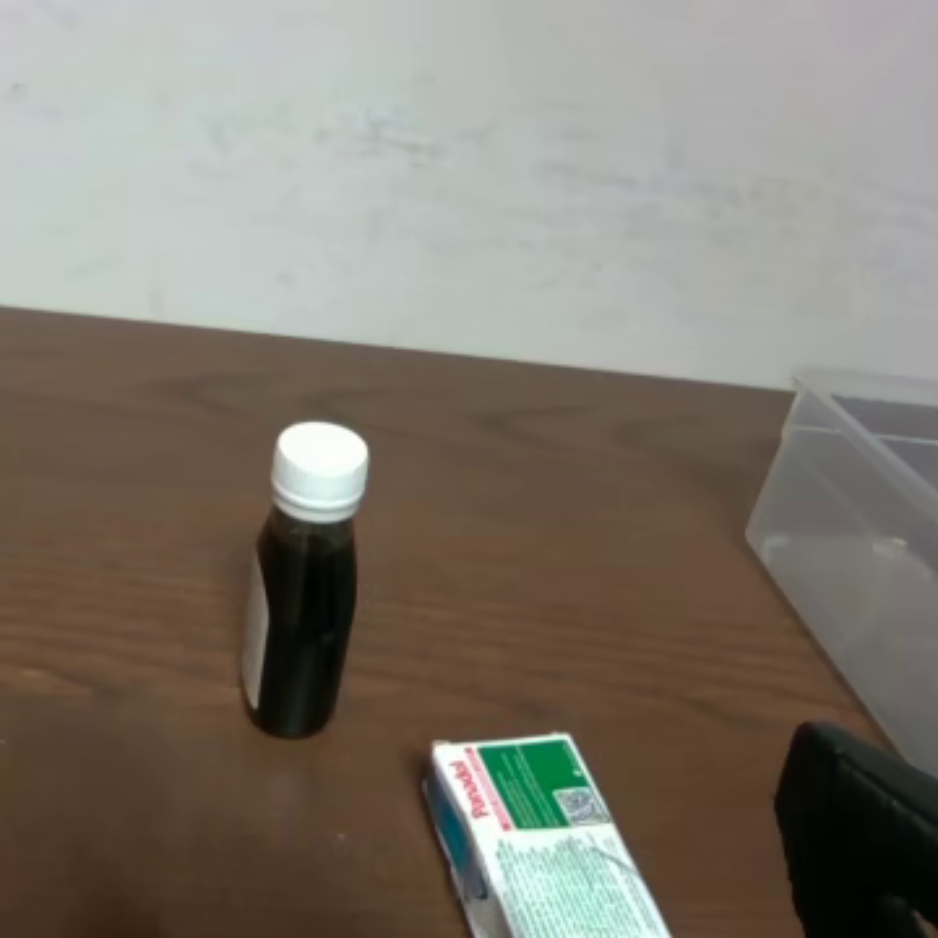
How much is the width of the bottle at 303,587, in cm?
roughly 3.5 cm
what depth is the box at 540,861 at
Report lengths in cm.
Close to 24.5 cm.
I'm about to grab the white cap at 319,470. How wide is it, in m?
It's about 0.029 m across.
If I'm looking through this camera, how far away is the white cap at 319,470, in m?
Close to 0.259 m.
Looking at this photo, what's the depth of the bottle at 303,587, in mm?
About 277 mm.
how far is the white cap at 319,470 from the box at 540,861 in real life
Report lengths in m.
Roughly 0.132 m.
